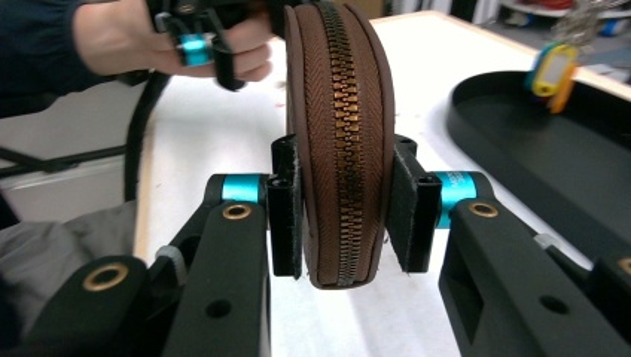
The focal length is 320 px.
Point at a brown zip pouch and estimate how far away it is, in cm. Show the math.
Position in the image: (340, 100)
Edge pixels: (298, 145), (392, 144)
Span in pixels = sqrt((392 - 298)^2 + (145 - 144)^2) = 94 px
Real span: about 2.7 cm
Depth = focal length * real span / span in pixels = 320 * 2.7 / 94 = 9.2 cm
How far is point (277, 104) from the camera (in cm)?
38.9
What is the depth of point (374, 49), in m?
0.092
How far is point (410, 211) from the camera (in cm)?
8.4
